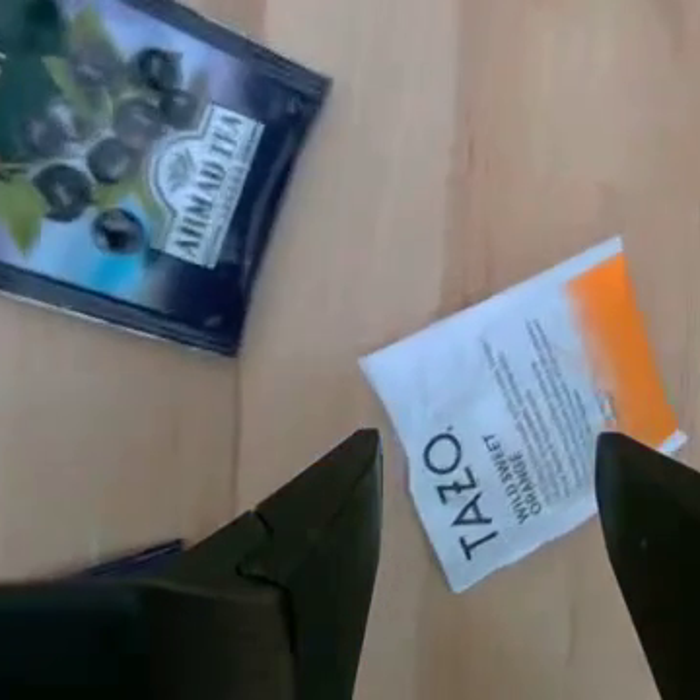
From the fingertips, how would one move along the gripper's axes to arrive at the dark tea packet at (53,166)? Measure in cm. left: 8.1 cm / up: 4.9 cm / forward: 2.5 cm
